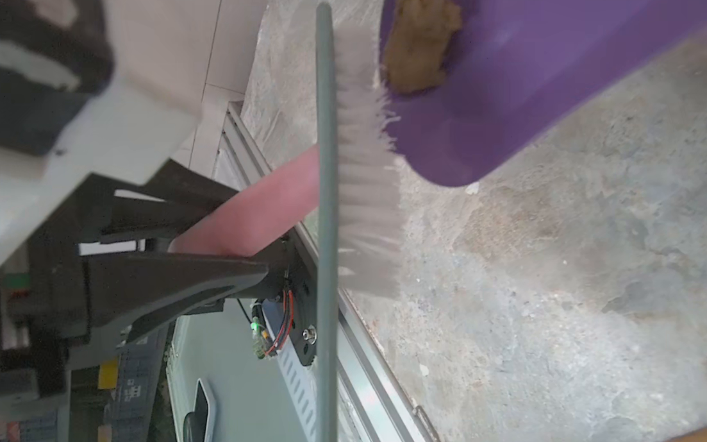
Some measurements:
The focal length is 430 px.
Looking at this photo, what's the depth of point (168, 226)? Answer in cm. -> approx. 19.8 cm
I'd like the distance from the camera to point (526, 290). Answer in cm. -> approx. 23.0 cm
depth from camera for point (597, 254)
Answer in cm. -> approx. 20.3 cm
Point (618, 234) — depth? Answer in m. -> approx. 0.197 m
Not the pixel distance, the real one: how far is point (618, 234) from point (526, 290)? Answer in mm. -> approx. 50 mm
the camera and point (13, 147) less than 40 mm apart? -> no
